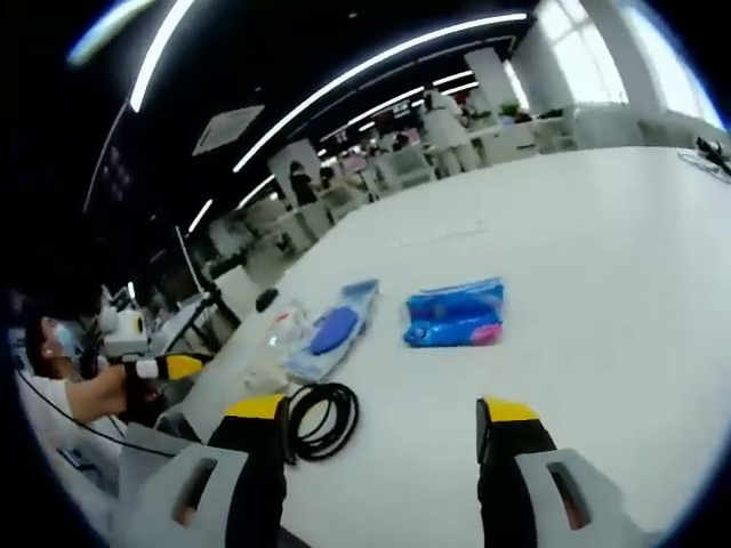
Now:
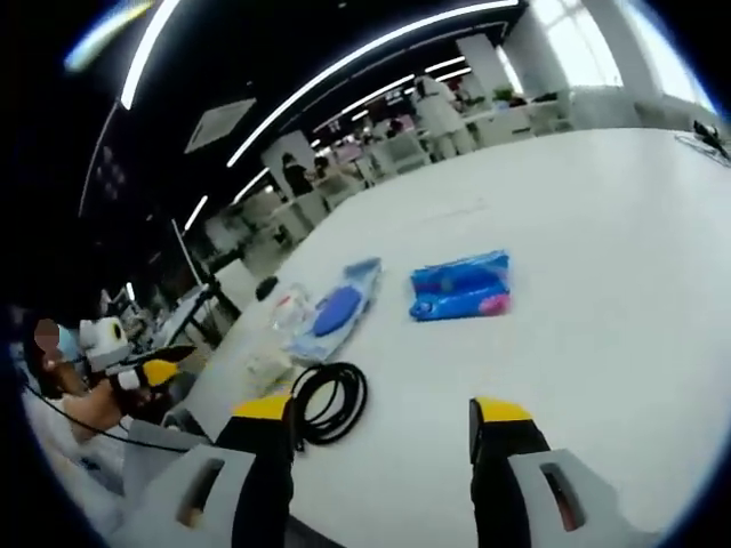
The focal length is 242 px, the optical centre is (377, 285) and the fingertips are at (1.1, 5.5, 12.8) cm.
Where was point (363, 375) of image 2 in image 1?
[355, 397]
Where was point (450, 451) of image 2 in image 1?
[445, 470]
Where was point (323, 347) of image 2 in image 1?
[319, 367]
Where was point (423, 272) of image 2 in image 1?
[418, 298]
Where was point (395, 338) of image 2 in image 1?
[389, 362]
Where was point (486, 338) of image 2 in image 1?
[479, 365]
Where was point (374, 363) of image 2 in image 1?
[367, 385]
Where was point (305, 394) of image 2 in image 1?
[299, 412]
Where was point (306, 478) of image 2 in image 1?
[298, 492]
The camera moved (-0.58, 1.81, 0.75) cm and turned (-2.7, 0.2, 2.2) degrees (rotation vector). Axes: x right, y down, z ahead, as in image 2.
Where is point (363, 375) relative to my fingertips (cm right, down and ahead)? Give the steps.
In image 1: (355, 397)
Lens distortion: small
Corrected for the turn = (355, 397) rotated by (2.7, -0.2, -2.2) degrees = (359, 384)
Disparity in y = 384 − 375 = 9 px, too small to triangulate
Depth ≈ 26.8 cm
Right of the camera ≈ -1.6 cm
Down from the camera ≈ 10.6 cm
From the fingertips = (right, down, depth) − fingertips = (-1.6, 10.6, 26.8) − (1.1, 5.5, 12.8) = (-2.7, 5.1, 14.0) cm
Would closing now pinch that exact spot? no
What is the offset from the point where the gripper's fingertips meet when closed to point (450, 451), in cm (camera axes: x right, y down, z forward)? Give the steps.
In image 1: (445, 470)
Lens distortion: too large to triangulate
Depth ≈ 16.1 cm
Right of the camera ≈ 6.1 cm
Down from the camera ≈ 13.9 cm
From the fingertips = (right, down, depth) − fingertips = (6.1, 13.9, 16.1) − (1.1, 5.5, 12.8) = (5.0, 8.4, 3.3) cm
Would closing now pinch that exact spot? no
